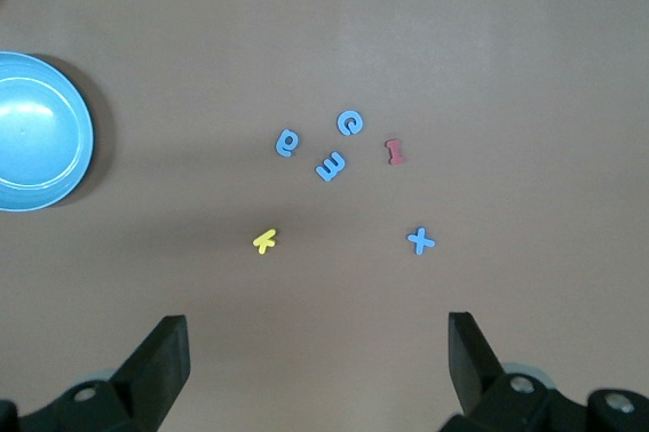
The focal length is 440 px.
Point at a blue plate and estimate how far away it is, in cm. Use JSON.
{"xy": [37, 134], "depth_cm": 55.8}
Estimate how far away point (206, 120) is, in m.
0.57
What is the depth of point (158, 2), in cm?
54.7
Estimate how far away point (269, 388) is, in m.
0.63
